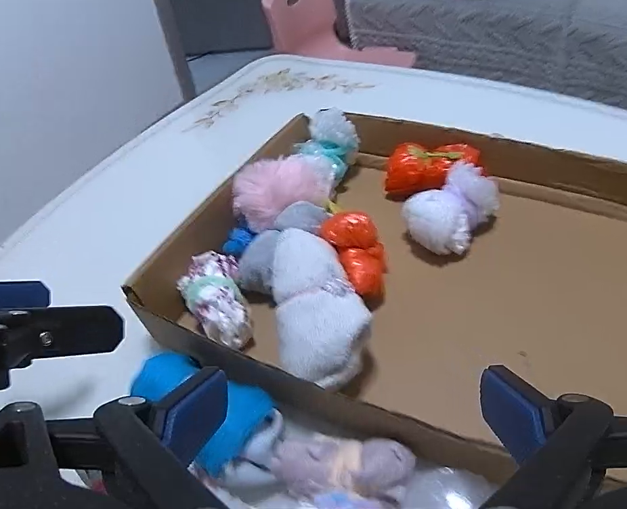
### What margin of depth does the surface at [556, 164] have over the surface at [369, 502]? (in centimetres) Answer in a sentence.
Subtracting the depth of the surface at [369, 502] from that of the surface at [556, 164] gives 11.7 cm.

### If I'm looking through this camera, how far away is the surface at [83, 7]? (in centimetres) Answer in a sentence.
Measured from the camera, the surface at [83, 7] is 101.5 cm away.

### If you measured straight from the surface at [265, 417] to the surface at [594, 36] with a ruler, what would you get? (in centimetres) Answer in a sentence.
As the crow flies, the surface at [265, 417] to the surface at [594, 36] is 93.8 cm.

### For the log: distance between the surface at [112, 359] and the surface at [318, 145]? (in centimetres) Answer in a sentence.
A straight line from the surface at [112, 359] to the surface at [318, 145] would be 19.8 cm long.

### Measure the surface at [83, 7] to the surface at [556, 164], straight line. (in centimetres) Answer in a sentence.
The direct distance between the surface at [83, 7] and the surface at [556, 164] works out to 114.7 cm.

